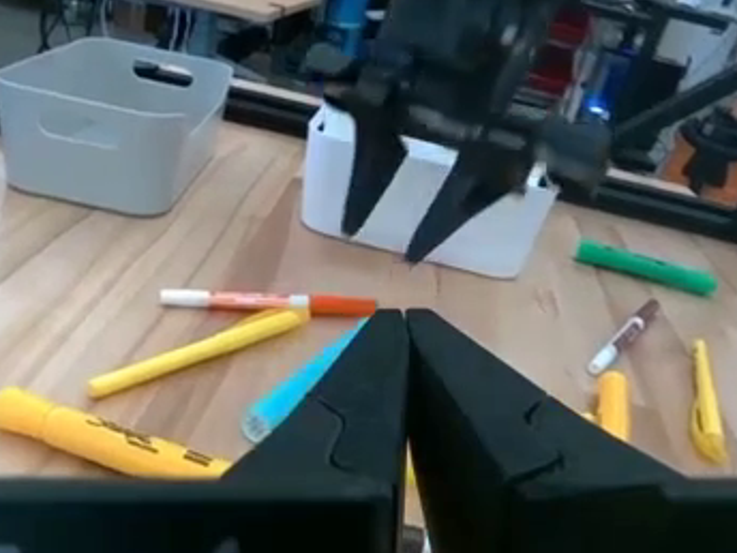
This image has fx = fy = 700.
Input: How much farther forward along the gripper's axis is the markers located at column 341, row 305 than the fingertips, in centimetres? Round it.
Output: ~30cm
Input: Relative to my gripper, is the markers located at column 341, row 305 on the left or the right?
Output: left
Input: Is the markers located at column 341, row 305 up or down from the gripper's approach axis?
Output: down
